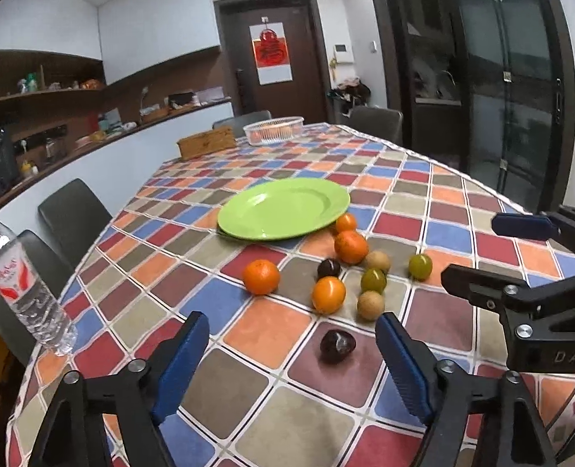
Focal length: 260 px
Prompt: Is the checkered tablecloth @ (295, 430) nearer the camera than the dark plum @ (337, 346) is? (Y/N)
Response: Y

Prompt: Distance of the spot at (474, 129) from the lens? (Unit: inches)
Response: Maybe 44 inches.

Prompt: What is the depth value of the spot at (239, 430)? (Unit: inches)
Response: 6 inches.

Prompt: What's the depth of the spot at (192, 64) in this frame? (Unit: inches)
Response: That's 71 inches.

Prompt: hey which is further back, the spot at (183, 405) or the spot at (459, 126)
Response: The spot at (459, 126) is further.

